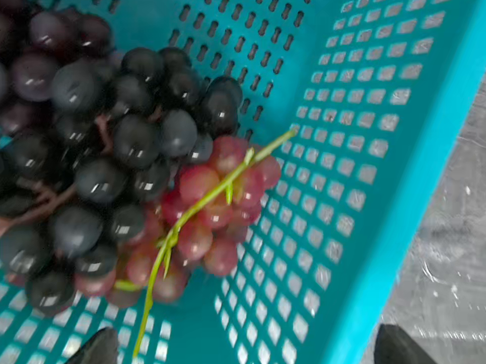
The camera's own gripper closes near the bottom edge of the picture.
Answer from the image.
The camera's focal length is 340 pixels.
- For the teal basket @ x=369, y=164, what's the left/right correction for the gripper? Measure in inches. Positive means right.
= 1.9
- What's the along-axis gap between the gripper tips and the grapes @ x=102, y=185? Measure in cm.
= 4.8
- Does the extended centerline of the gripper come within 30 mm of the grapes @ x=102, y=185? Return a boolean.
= False
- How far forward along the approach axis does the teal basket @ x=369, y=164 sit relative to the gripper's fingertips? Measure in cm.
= 5.9
